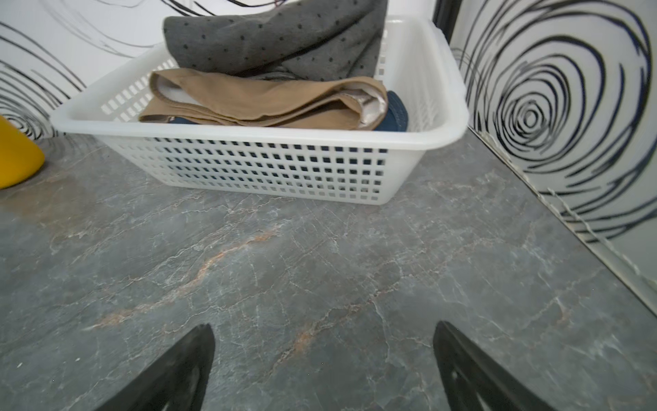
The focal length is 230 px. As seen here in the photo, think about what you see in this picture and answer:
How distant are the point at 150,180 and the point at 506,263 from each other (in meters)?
0.418

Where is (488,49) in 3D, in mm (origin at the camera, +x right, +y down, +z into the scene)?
(243, -211, 335)

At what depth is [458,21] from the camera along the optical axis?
1.261 feet

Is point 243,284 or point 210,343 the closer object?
point 210,343

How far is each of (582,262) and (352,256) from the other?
19.2 centimetres

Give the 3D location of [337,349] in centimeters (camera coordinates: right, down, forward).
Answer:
(1.1, 9.9, 17.0)

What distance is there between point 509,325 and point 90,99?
1.377 feet

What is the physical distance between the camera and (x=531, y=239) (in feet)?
0.692

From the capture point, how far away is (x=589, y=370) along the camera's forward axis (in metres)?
0.150

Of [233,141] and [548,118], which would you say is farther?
[548,118]

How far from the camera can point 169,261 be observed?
0.229 m

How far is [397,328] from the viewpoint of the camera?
175mm

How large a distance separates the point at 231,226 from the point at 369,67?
0.238m

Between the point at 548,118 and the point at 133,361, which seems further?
the point at 548,118

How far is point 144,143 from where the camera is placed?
214 mm

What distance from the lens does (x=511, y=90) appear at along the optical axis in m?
0.308

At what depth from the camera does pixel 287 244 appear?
0.230 m
